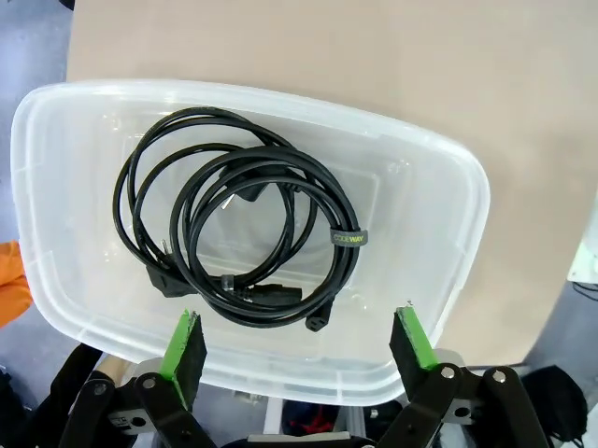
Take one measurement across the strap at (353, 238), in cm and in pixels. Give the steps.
Physical size ≈ 2.9 cm
Opposite edges: (331, 238), (367, 238)
Size in pixels = 367 - 331 = 36 px
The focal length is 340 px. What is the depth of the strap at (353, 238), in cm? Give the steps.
Distance = focal length · physical size / size in pixels = 340 · 2.9 / 36 = 27.4 cm
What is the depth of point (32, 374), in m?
1.818
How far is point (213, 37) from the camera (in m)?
0.255
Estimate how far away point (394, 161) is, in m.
0.286
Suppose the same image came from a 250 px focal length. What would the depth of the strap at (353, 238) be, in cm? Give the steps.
Distance = focal length · physical size / size in pixels = 250 · 2.9 / 36 = 20.1 cm
